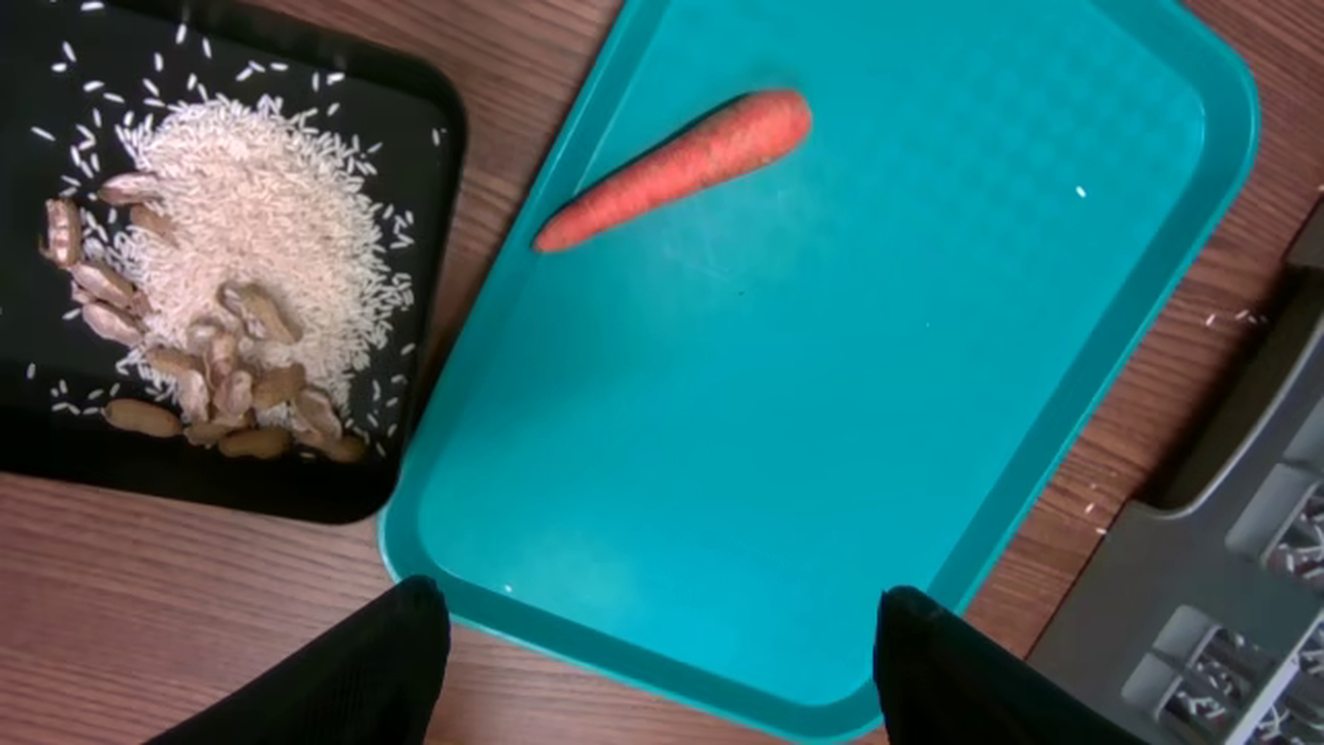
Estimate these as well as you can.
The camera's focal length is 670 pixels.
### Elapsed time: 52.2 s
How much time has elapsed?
The elapsed time is 52.2 seconds.

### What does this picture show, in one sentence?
It shows a top-down view of a carrot on a blue-green tray, beside a black tray of rice and peanuts on a wooden surface.

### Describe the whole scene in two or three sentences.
A blue-green tray holding a single carrot lies on a wooden surface, with two dark gripper fingers at the bottom of the view. To the left is a black tray with a pile of white rice and some peanuts in their shells. At the right edge is part of a grey container whose compartments hold small metallic-looking pieces.

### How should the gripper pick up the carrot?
Grip across its middle, gently.

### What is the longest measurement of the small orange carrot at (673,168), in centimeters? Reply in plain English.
It measures roughly 12.6 cm.

